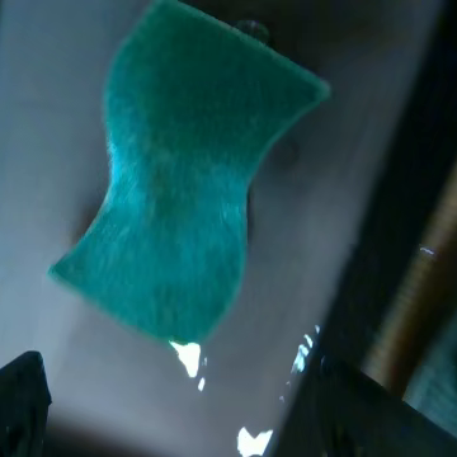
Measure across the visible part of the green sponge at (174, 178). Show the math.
Actual size ≈ 11.2 cm
Edges: (111, 315), (241, 33)
Size in pixels = √((241 − 111)² + (315 − 33)²) = 311 px
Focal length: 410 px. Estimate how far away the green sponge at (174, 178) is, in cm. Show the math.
Distance from the camera = focal length × actual size / size in pixels = 410 × 11.2 / 311 = 14.8 cm
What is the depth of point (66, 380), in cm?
21.0
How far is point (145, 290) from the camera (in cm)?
15.8
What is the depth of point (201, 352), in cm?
19.7
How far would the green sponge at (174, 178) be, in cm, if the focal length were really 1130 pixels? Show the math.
Distance from the camera = focal length × actual size / size in pixels = 1130 × 11.2 / 311 = 40.7 cm
